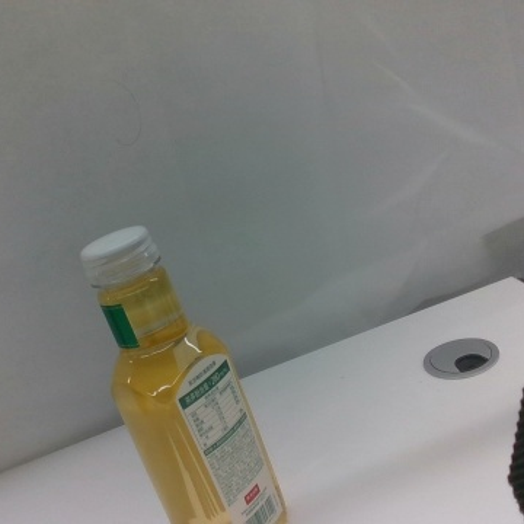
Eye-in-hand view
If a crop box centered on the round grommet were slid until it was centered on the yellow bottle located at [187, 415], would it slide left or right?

left

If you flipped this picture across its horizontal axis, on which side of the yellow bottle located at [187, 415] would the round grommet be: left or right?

right

